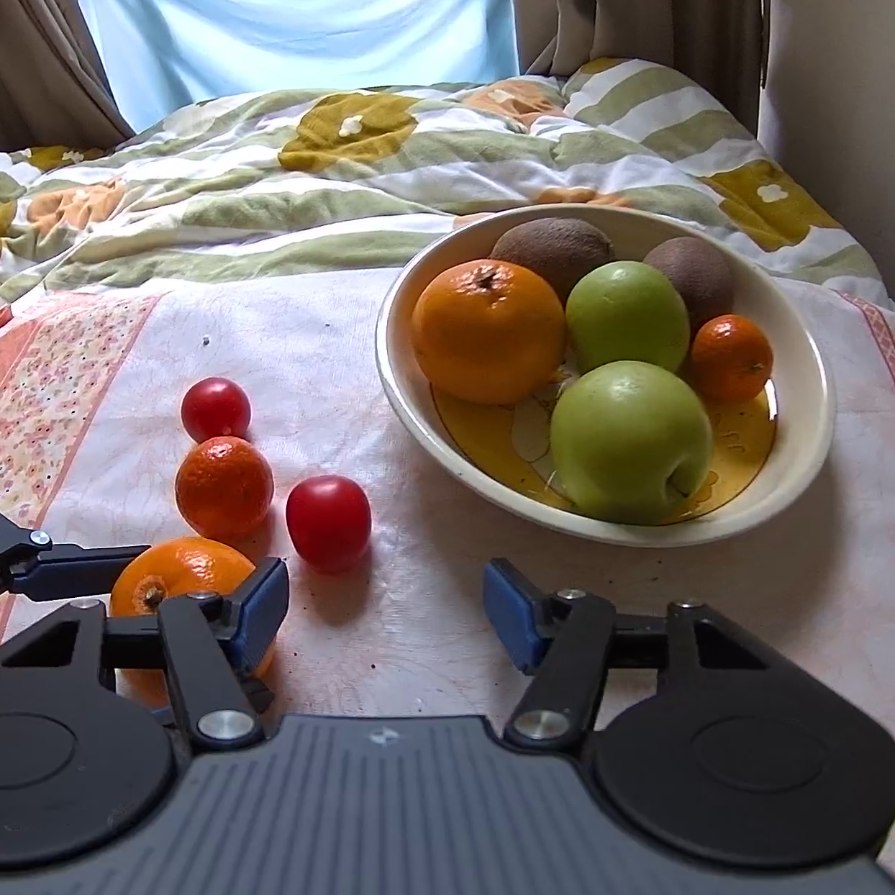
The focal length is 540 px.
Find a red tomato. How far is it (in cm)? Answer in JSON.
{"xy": [328, 511], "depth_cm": 18.1}
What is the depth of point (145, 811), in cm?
3.8
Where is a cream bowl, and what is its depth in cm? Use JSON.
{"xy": [803, 391], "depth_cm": 17.4}
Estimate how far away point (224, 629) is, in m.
0.093
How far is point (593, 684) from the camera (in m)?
0.066
